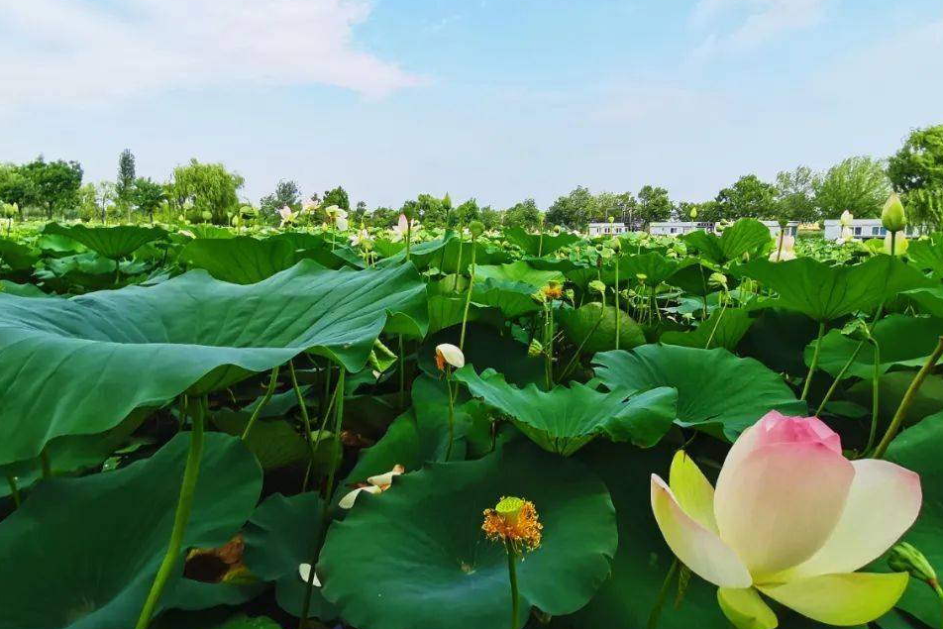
Input: What is the distance between the green lotus leaf at (453, 560) and the green stem at (322, 518), measured point to point? [centimetres] A rough figure will do. Tell me briefly.
Output: 23 centimetres
